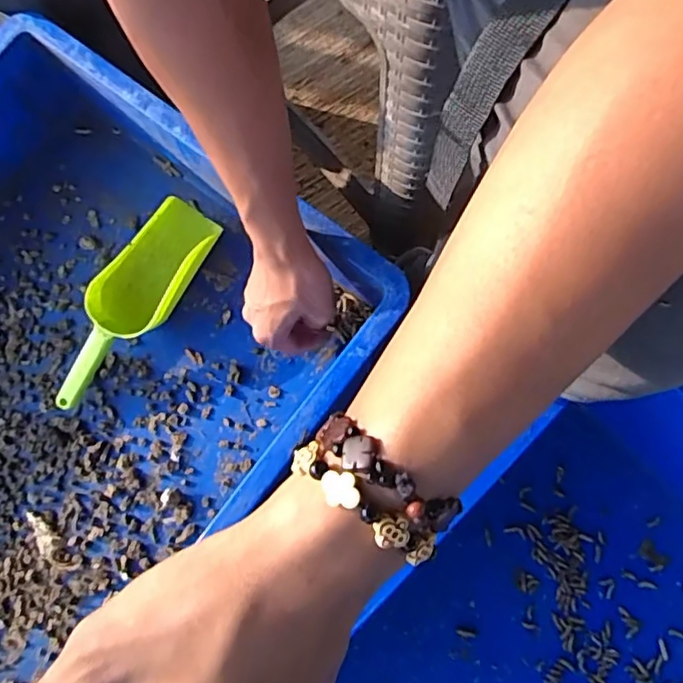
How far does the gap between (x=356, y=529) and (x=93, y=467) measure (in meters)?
0.50

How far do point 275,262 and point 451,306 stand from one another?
0.983ft

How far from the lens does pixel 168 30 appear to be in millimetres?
317

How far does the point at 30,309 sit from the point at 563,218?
0.60 m

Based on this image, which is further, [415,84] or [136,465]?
[136,465]

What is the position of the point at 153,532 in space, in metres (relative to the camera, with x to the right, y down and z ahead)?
(-0.182, 0.185, 0.585)

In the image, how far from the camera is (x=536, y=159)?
184 mm

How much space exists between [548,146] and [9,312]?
23.82 inches

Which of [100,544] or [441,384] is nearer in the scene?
[441,384]

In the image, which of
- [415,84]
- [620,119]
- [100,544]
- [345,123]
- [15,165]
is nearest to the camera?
[620,119]

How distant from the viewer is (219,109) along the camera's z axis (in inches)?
14.09

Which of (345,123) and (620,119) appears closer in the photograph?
(620,119)

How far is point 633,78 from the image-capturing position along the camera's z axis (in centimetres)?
17.2

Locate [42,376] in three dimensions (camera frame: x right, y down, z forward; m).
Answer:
(-0.306, 0.036, 0.619)

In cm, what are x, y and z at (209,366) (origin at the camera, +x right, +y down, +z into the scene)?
(-13.3, 2.6, 60.9)

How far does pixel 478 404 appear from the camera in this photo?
0.17 meters

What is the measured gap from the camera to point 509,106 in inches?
10.51

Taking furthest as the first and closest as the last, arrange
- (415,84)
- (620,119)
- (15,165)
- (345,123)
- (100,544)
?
(345,123) > (15,165) > (100,544) > (415,84) > (620,119)

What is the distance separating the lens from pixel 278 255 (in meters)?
0.46

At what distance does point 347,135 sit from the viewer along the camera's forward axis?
2.919 ft

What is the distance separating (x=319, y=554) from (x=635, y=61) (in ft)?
0.55

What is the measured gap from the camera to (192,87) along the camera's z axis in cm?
34.3

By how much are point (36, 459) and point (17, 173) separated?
30.6cm
